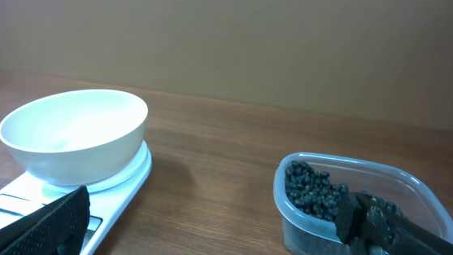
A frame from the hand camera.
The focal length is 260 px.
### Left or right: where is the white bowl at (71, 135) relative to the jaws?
left

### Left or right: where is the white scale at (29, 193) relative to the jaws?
left

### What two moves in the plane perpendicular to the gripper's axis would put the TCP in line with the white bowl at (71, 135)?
0.219 m to the left; 0.128 m down

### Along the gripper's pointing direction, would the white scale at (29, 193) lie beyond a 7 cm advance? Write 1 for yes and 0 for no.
1

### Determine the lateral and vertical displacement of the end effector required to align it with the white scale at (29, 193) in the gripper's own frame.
0.226 m to the left; 0.152 m down

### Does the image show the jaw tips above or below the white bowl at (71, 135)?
below

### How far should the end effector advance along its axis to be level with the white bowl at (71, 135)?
0.263 m

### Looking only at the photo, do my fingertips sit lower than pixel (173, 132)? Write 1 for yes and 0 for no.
1

